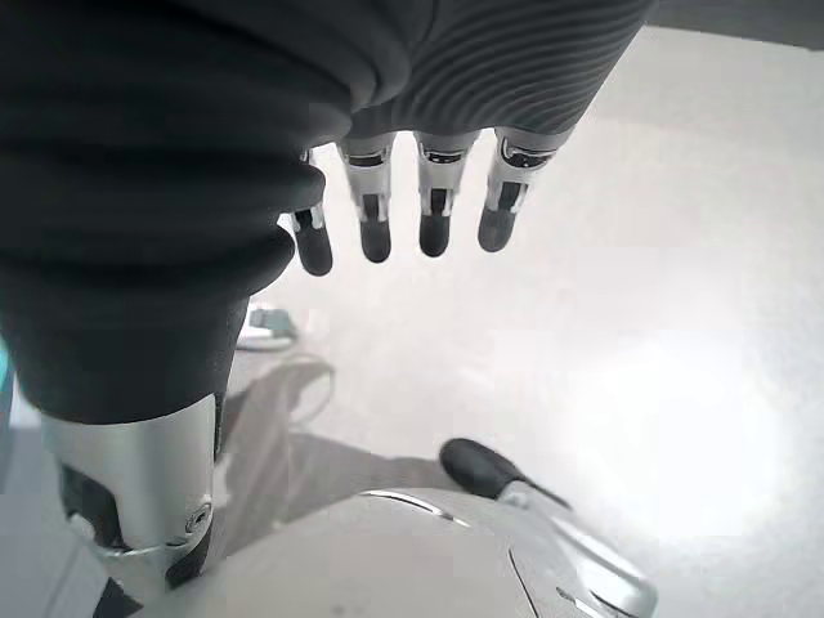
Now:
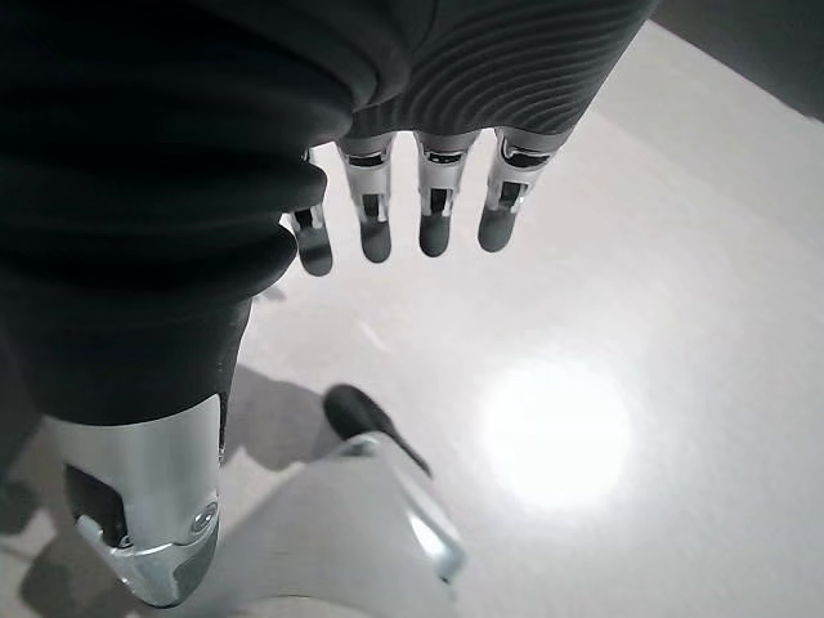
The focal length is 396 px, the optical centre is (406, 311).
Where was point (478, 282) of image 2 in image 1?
[552, 306]
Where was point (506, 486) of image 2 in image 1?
[653, 504]
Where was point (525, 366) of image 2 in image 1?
[629, 374]
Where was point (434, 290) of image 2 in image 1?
[512, 326]
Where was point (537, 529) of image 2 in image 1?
[704, 544]
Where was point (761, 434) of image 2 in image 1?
out of view
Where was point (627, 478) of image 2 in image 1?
[784, 464]
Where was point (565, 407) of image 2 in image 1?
[687, 405]
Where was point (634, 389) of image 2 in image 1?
[754, 367]
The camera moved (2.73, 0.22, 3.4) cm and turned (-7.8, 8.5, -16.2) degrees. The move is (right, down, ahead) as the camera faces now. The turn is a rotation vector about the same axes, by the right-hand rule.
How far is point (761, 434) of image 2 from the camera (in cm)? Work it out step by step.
Same point in image 1: out of view, so can't triangulate
Depth ≈ 54.3 cm
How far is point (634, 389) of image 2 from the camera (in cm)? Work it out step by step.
Same point in image 1: (754, 367)
Lens distortion: small
Corrected for the turn = (754, 367) rotated by (7.8, -8.5, 16.2) degrees = (638, 386)
Parallax in x = 638 - 634 = 4 px, too small to triangulate
Depth ≈ 52.7 cm
